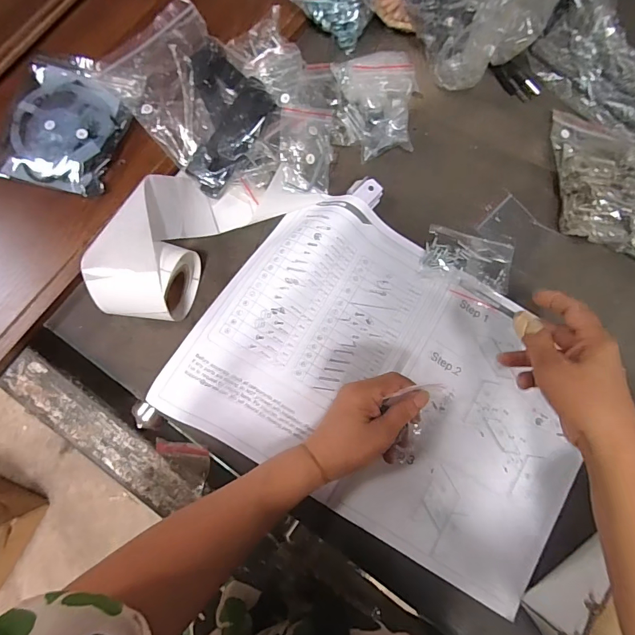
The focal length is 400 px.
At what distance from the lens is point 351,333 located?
0.43 meters

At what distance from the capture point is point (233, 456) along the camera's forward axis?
40.0 cm

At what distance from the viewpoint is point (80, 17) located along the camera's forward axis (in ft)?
1.50

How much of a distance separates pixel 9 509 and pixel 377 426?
1196 millimetres

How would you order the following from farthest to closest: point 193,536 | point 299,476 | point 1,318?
point 1,318 → point 299,476 → point 193,536

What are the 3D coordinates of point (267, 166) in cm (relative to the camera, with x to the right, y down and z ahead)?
(-5.4, -16.5, 43.6)

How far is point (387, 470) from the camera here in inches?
15.95

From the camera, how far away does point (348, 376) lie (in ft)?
1.38

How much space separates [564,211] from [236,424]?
1.400 feet

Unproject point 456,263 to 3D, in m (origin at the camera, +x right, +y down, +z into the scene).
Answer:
(0.151, -0.059, 0.435)

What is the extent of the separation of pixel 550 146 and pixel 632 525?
39.9cm

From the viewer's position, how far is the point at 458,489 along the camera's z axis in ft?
1.33

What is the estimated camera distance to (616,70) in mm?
478

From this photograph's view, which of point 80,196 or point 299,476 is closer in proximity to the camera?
point 299,476

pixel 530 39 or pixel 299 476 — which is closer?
pixel 299 476

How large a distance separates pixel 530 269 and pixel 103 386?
19.08 inches

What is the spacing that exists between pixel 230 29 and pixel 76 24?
0.578 ft

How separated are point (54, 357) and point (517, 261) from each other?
511mm

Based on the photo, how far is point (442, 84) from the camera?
0.46m

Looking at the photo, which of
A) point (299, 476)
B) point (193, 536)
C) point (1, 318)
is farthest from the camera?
point (1, 318)

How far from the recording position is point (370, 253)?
0.44 meters

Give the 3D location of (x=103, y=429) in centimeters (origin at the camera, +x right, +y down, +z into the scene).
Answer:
(-21.4, 11.2, 40.0)

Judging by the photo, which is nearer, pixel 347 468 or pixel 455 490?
pixel 347 468
